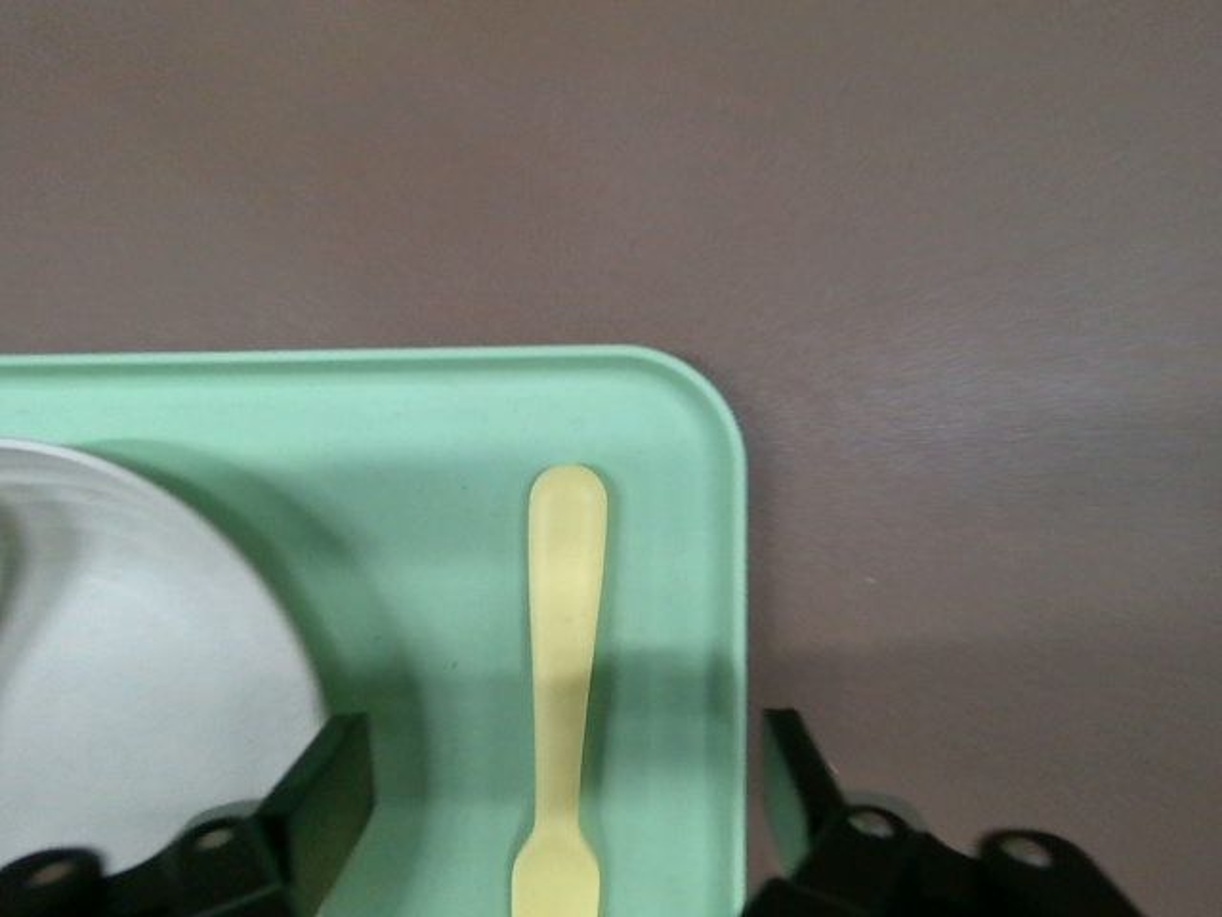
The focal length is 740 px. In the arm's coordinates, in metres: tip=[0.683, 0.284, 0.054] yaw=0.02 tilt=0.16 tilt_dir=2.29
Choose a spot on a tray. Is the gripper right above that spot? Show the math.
Tray: pixel (367, 476)
Spot straight below the gripper: (594, 671)
Error right in the image ≈ -0.068 m
Error up in the image ≈ 0.056 m
Image right, in the arm's axes = (cos(yaw), sin(yaw)) = (cos(0.02), sin(0.02)) = (1.000, 0.020)
Image up, in the arm's axes = (-sin(yaw), cos(yaw)) = (-0.020, 1.000)
Move = error right × image right + error up × image up = -0.068 × (1.000, 0.020) + 0.056 × (-0.020, 1.000) = (-0.069, 0.055) m
Goal = tip + move = (0.683, 0.284) + (-0.069, 0.055) = (0.614, 0.339) m
Distance to move = √((-0.069)² + 0.055²) = 0.088 m
Lined up (within 0.02 m)? 0.088 ≥ 0.02, so no
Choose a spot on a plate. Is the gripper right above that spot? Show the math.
Plate: pixel (159, 692)
Spot straight below the gripper: (594, 671)
Error right in the image ≈ -0.133 m
Error up in the image ≈ -0.008 m
Image right, in the arm's axes = (cos(yaw), sin(yaw)) = (cos(0.02), sin(0.02)) = (1.000, 0.020)
Image up, in the arm's axes = (-sin(yaw), cos(yaw)) = (-0.020, 1.000)
Move = error right × image right + error up × image up = -0.133 × (1.000, 0.020) + (-0.008) × (-0.020, 1.000) = (-0.133, -0.011) m
Goal = tip + move = (0.683, 0.284) + (-0.133, -0.011) = (0.550, 0.273) m
Distance to move = √((-0.133)² + (-0.011)²) = 0.133 m
Lined up (within 0.02 m)? 0.133 ≥ 0.02, so no
